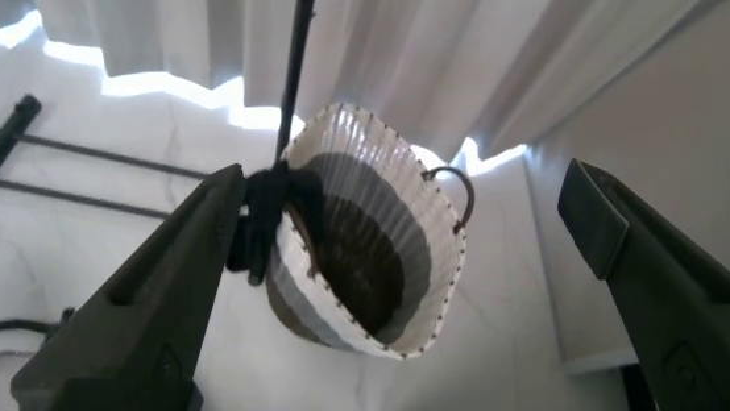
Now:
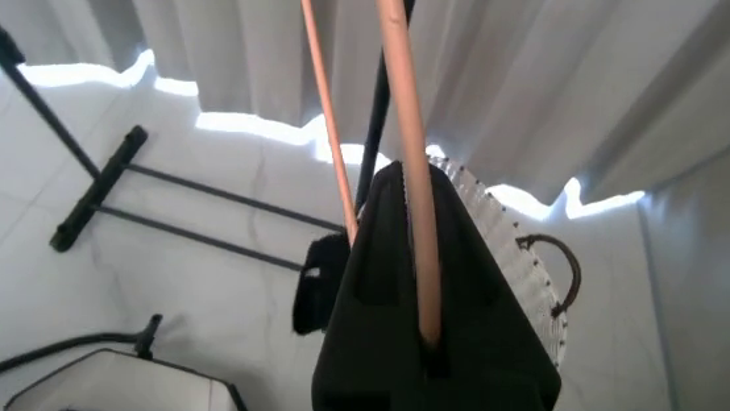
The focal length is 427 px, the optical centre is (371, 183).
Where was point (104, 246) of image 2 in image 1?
[2, 222]
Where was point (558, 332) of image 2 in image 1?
[458, 245]
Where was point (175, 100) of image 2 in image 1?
[70, 68]
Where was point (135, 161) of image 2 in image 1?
[29, 132]
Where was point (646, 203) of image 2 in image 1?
[528, 155]
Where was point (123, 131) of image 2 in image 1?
[11, 100]
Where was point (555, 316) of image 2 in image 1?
[455, 233]
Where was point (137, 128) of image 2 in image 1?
[28, 97]
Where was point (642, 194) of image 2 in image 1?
[525, 147]
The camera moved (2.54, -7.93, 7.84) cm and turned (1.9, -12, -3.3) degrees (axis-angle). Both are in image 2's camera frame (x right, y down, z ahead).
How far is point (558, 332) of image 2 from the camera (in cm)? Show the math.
In image 1: (458, 245)
Lens distortion: small
With the camera's turn undone = (458, 245) rotated by (-1.9, 12, 3.3) degrees = (553, 272)
Shift in y = 272 − 332 = -60 px
Pixels from centre = 272 − 183 = 89 px
Depth = (focal length × move down − pixels from centre × move ahead) ÷ shift = (427 × (-7.93) − 89 × 7.84) ÷ (-60) = (-3386.11 − 697.76) ÷ (-60) = -4083.87 ÷ (-60) = 68.1 cm
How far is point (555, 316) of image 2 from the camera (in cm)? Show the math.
In image 1: (455, 233)
Lens distortion: small
With the camera's turn undone = (455, 233) rotated by (-1.9, 12, 3.3) degrees = (550, 259)
Shift in y = 259 − 316 = -57 px
Pixels from centre = 259 − 183 = 76 px
Depth = (focal length × move down − pixels from centre × move ahead) ÷ shift = (427 × (-7.93) − 76 × 7.84) ÷ (-57) = (-3386.11 − 595.84) ÷ (-57) = -3981.95 ÷ (-57) = 69.9 cm
